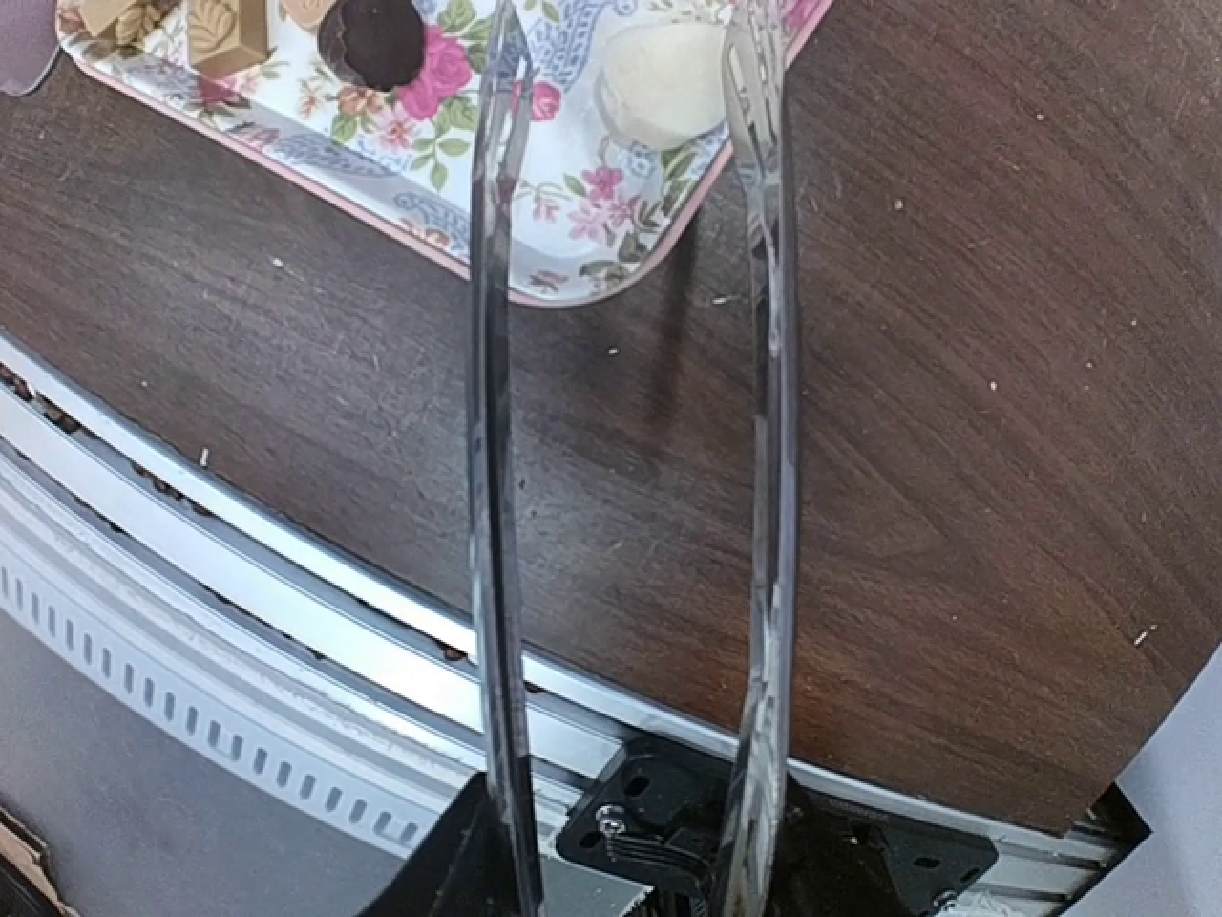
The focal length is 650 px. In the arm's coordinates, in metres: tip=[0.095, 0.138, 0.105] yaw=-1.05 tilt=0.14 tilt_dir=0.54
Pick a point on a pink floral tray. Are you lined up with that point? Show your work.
Pink floral tray: at (604, 209)
Where the gripper would land: (628, 550)
Offset right in the picture ≈ -0.005 m
Offset up in the picture ≈ 0.095 m
Picture right, in the arm's axes = (cos(yaw), sin(yaw)) = (cos(-1.05), sin(-1.05)) = (0.498, -0.867)
Picture up, in the arm's axes = (-sin(yaw), cos(yaw)) = (0.867, 0.498)
Move = offset right * picture right + offset up * picture up = -0.005 * (0.498, -0.867) + 0.095 * (0.867, 0.498) = (0.080, 0.052) m
New position = tip + move = (0.095, 0.138) + (0.080, 0.052) = (0.175, 0.190) m
Distance to move = sqrt(0.080^2 + 0.052^2) = 0.095 m
Lined up (within 0.02 m)? 0.095 >= 0.02, so no
